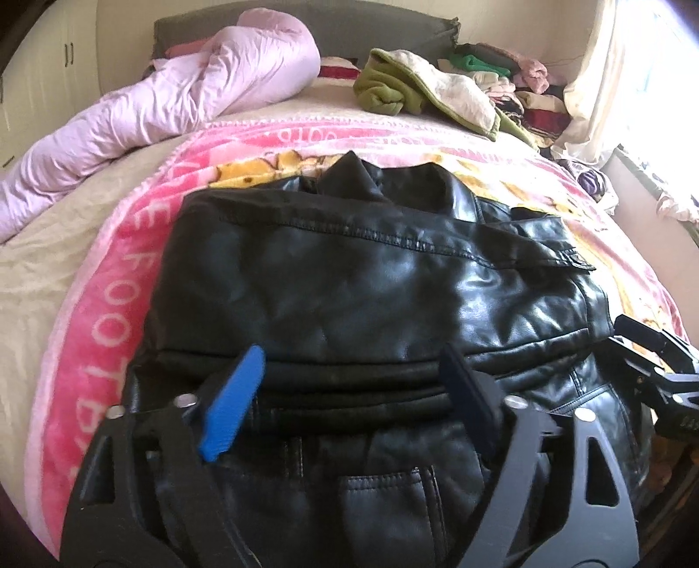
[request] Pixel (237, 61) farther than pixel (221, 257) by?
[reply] 0.319 m
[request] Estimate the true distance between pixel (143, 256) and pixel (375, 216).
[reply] 0.227 m
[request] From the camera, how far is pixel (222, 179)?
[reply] 0.306 m
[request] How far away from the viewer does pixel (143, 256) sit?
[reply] 0.211 m
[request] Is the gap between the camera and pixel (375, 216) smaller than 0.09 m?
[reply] nope
